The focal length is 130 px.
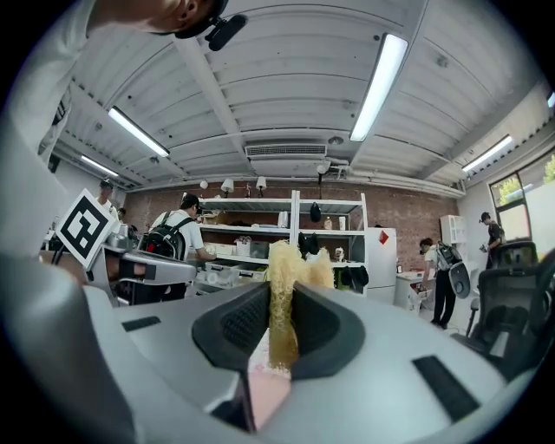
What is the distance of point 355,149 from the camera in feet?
6.297

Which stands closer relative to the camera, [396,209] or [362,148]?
[362,148]

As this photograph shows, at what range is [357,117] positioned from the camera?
3.429ft

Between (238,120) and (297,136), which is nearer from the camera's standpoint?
(238,120)

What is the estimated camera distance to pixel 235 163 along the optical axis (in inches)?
102.38

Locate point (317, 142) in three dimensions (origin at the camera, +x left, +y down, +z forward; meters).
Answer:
(-0.599, -1.260, 1.955)

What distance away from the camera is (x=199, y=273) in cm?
167.0

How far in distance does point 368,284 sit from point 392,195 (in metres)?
2.011

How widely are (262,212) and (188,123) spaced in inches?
77.60

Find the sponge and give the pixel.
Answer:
[285, 259]

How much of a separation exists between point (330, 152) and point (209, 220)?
2343 mm

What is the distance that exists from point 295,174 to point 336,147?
87.9cm

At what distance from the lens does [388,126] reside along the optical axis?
1327 millimetres

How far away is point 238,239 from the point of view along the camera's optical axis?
203.4 cm

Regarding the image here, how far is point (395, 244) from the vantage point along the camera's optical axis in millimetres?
1529

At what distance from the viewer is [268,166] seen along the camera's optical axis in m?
2.234

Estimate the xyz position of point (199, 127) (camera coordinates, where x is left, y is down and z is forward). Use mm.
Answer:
(1320, -1443, 1626)

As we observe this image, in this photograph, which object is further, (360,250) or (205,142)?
(205,142)
